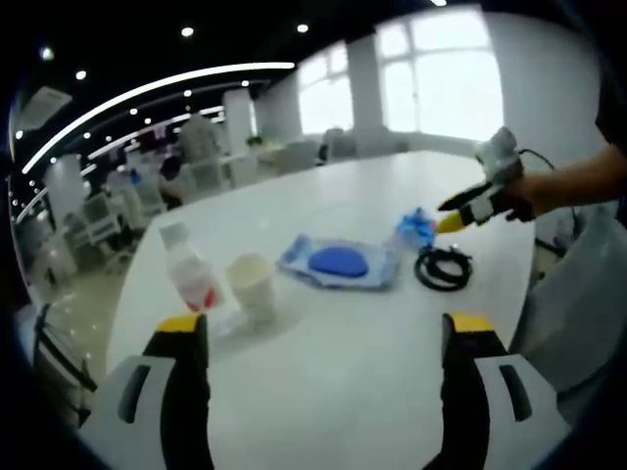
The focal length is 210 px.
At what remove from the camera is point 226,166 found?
2.764m

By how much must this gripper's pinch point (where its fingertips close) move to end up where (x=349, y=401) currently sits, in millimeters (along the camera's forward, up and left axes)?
(39, -132, -32)

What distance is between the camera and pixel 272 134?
215.56 inches

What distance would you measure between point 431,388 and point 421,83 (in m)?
2.920

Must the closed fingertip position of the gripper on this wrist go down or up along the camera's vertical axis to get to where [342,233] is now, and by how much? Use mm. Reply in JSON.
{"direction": "up", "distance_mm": 42}

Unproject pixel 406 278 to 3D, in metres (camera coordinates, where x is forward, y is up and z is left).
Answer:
(0.331, -0.084, -0.145)

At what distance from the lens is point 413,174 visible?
0.970 meters

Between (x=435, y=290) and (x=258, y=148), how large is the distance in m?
3.543

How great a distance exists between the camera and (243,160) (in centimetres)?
292.3

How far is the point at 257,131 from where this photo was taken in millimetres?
5722

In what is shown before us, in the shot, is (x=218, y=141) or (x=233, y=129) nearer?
(x=218, y=141)

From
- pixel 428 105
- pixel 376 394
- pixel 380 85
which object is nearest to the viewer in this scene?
pixel 376 394

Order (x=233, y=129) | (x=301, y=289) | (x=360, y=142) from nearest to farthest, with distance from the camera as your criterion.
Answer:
(x=301, y=289), (x=360, y=142), (x=233, y=129)

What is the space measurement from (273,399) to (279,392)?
0.013m

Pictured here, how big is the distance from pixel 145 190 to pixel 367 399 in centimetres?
274.9

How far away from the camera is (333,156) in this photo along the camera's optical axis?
2.419m

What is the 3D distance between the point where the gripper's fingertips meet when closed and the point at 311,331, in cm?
16.1

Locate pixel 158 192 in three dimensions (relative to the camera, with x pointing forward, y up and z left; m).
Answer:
(1.776, 0.420, 1.830)

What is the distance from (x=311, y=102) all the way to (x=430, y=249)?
4.391 m

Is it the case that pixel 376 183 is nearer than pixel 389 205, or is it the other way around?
pixel 389 205

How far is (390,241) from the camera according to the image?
444mm

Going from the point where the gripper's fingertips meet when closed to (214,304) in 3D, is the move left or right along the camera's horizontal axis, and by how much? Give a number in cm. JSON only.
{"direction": "left", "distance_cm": 13.2}

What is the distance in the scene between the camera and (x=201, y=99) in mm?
4244

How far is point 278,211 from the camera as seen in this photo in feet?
2.182

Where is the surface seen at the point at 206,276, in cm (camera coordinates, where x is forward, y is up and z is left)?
(21.7, -5.6, 13.8)

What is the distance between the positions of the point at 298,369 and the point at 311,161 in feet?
5.195

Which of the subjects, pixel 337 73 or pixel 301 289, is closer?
pixel 301 289
